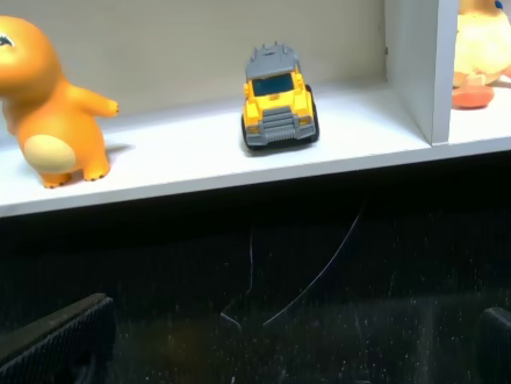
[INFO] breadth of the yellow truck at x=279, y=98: 5.5 cm
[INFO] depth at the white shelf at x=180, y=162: 33.7 cm
